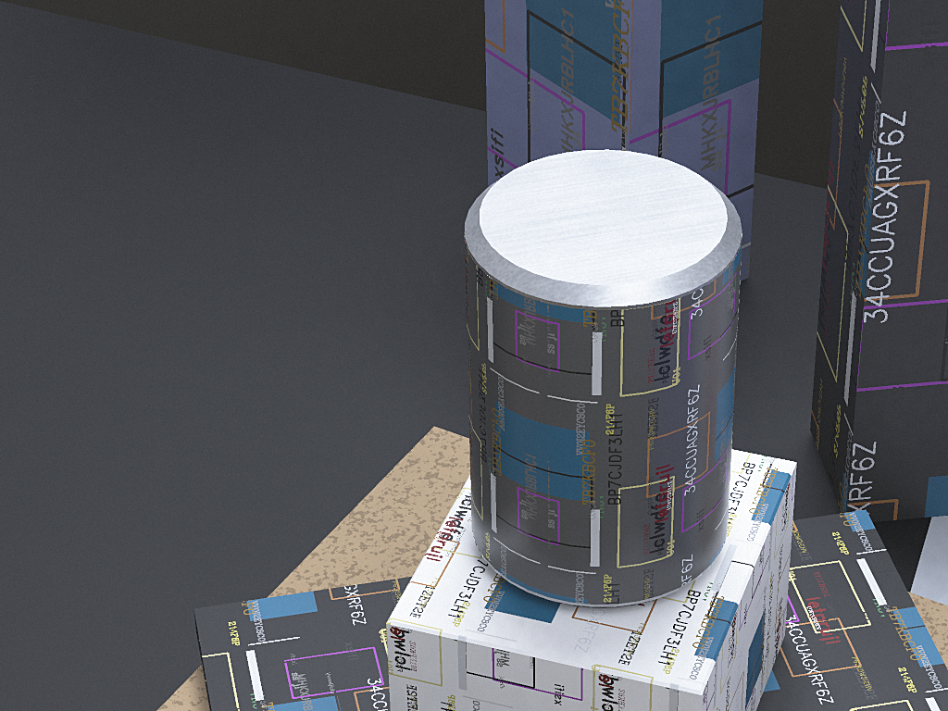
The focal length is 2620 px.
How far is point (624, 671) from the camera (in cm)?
71.3
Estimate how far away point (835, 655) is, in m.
0.821
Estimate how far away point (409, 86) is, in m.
1.590
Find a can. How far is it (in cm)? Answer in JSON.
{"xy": [601, 375], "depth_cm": 68.1}
